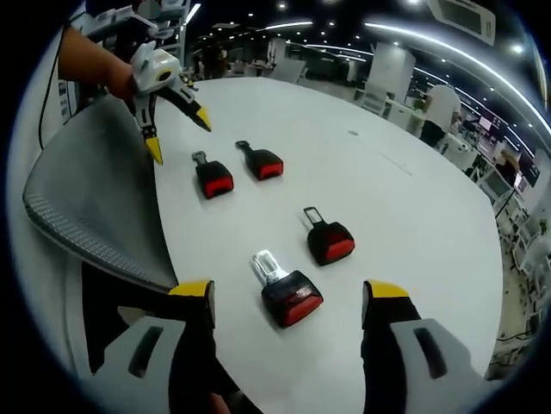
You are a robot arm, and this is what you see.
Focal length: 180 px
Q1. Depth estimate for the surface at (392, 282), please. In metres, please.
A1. 0.212 metres

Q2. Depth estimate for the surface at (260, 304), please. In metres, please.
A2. 0.179 metres

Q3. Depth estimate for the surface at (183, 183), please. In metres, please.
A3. 0.301 metres

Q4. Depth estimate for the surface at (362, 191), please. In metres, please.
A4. 0.362 metres

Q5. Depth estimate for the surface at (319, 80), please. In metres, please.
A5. 3.664 metres

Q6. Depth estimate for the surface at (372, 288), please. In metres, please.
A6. 0.085 metres

